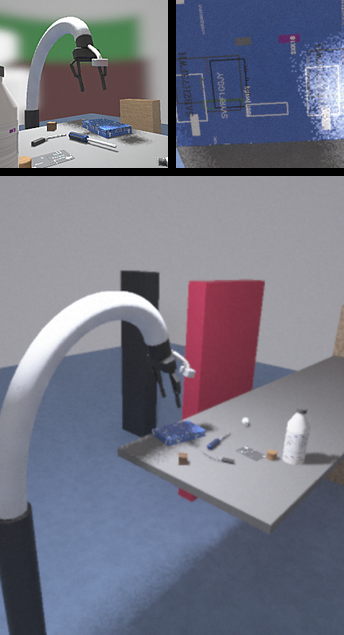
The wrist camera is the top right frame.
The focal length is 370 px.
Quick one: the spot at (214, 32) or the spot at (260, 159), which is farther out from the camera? That's the spot at (260, 159).
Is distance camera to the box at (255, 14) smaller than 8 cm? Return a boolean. False
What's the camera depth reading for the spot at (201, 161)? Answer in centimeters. Maybe 24.1 cm.
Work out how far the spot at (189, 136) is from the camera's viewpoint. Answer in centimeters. It's about 21.2 cm away.
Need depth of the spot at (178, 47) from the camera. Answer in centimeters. Approximately 20.0 cm.
